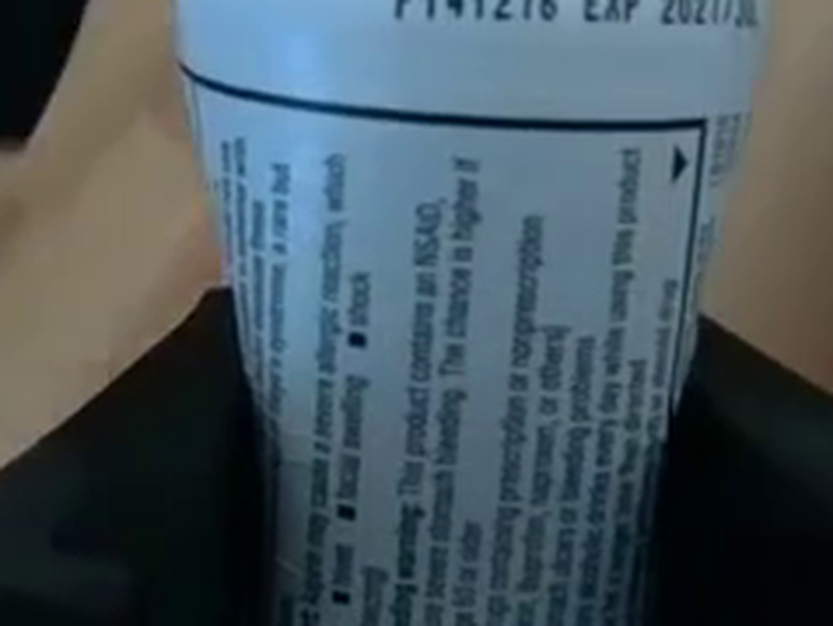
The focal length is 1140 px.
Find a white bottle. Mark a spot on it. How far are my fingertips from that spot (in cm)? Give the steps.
Where the fingertips would meet: at (445, 358), depth ≈ 11.0 cm
White bottle: at (467, 15), depth ≈ 7.0 cm
Ahead = object depth − fingertip depth = 7.0 − 11.0 = -4.0 cm
Right of the fingertips ≈ -0.2 cm
Down from the fingertips ≈ -2.8 cm
Straight-line distance = √(ahead² + right² + down²) = √((-4.0)² + (-0.2)² + (-2.8)²) = 4.9 cm
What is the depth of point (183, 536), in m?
0.068
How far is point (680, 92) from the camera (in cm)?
7.3
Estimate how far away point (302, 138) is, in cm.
7.6
